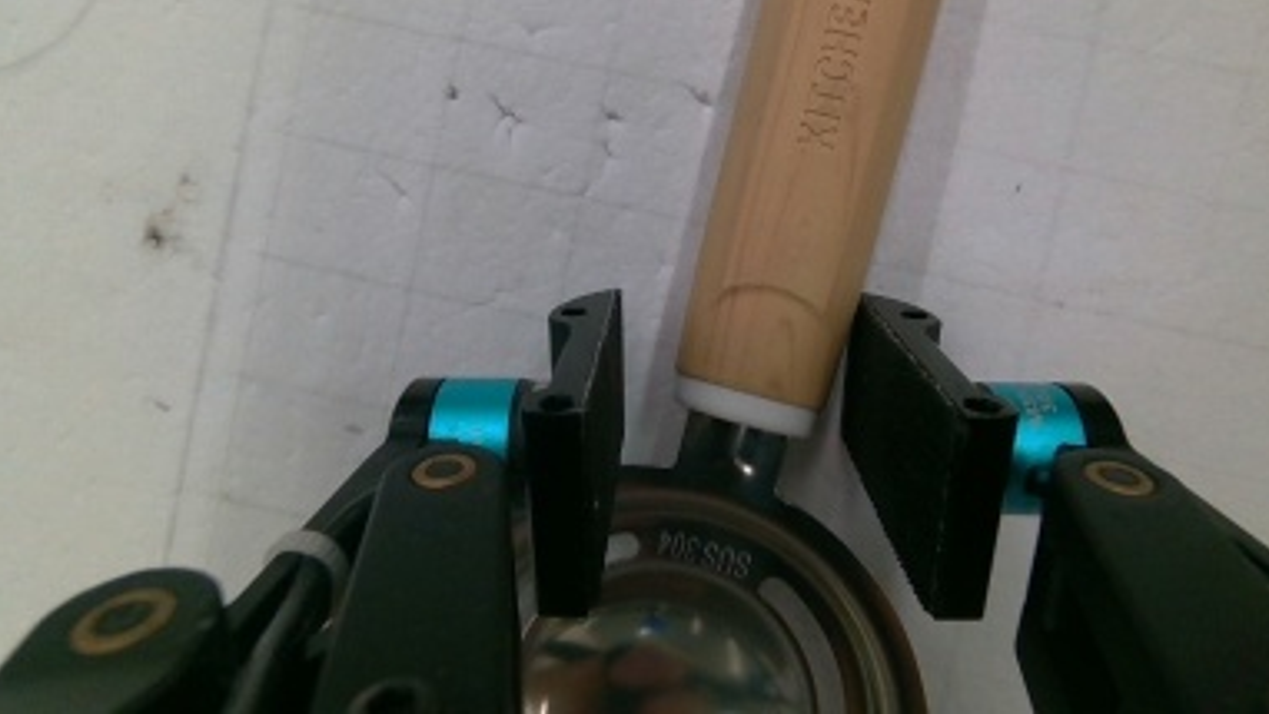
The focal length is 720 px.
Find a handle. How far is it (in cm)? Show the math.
Pixel: (812, 151)
Edge pixels: (729, 140), (889, 182)
Span in pixels = √((889 − 729)² + (182 − 140)²) = 165 px
Real span ≈ 2.2 cm
Distance from the camera = focal length × real span ÷ span in pixels = 720 × 2.2 ÷ 165 = 9.6 cm
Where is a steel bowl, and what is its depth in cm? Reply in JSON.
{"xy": [719, 629], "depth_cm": 8.7}
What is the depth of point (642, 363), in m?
0.11
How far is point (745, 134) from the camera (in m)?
0.09
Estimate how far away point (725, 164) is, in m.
0.10
